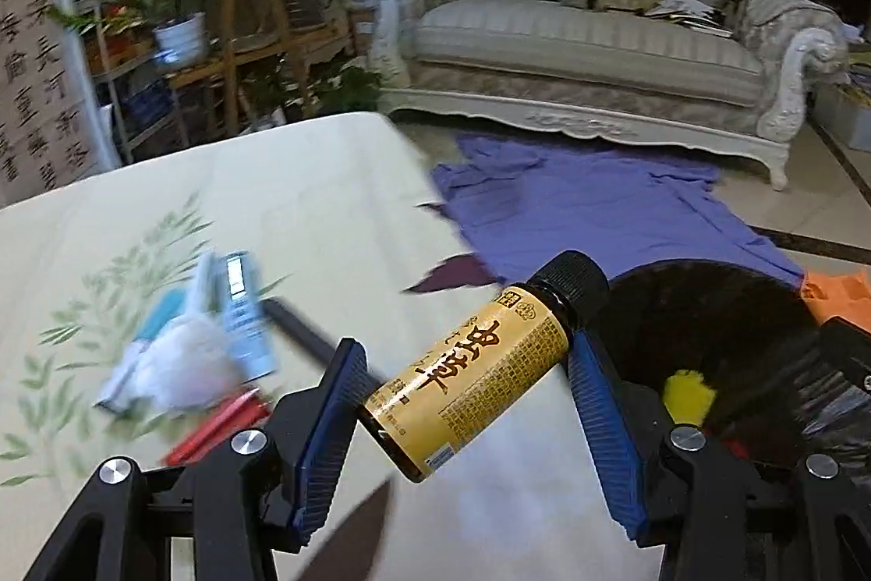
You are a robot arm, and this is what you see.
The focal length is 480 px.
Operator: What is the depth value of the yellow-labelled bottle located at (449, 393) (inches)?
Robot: 3.9 inches
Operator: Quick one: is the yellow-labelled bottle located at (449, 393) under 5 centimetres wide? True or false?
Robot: true
